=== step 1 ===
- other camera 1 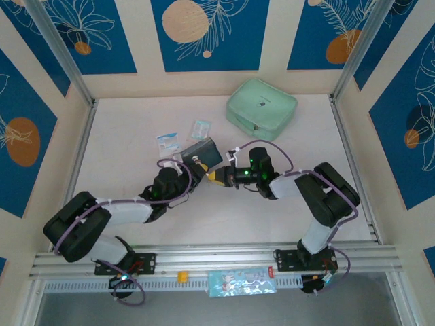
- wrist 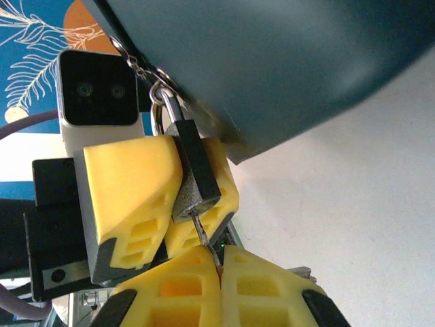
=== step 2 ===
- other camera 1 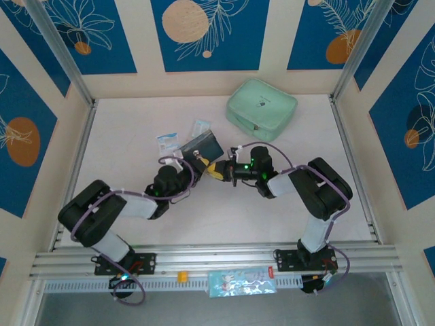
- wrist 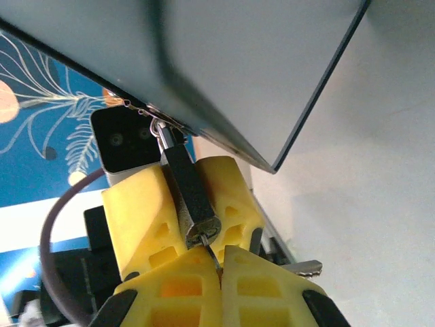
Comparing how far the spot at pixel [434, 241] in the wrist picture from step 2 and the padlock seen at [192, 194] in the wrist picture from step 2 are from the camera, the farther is the spot at pixel [434, 241] in the wrist picture from step 2.
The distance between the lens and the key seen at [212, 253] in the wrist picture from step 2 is 0.084m.
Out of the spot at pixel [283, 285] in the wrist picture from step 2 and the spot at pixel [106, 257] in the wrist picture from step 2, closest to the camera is the spot at pixel [283, 285] in the wrist picture from step 2.
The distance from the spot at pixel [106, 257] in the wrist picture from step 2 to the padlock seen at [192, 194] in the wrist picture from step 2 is 0.092m.
